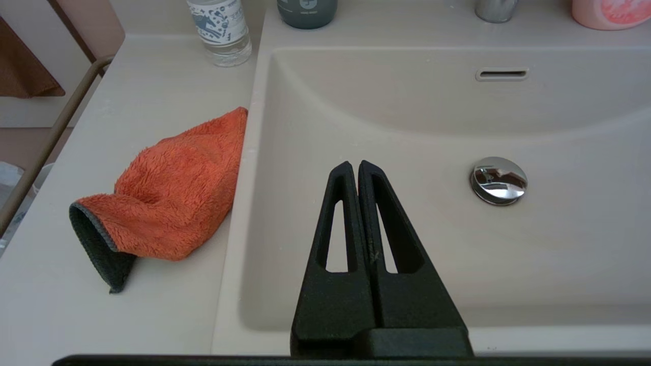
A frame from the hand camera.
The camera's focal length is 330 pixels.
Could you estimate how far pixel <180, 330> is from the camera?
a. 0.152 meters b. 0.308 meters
b
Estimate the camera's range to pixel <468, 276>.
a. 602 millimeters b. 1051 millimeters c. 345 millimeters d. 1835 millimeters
c
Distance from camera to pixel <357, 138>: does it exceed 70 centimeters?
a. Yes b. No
b
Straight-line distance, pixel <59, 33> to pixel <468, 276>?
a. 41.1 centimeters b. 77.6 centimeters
b
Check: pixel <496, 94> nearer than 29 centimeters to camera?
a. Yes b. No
b
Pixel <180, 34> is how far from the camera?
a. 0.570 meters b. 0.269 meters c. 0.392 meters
a
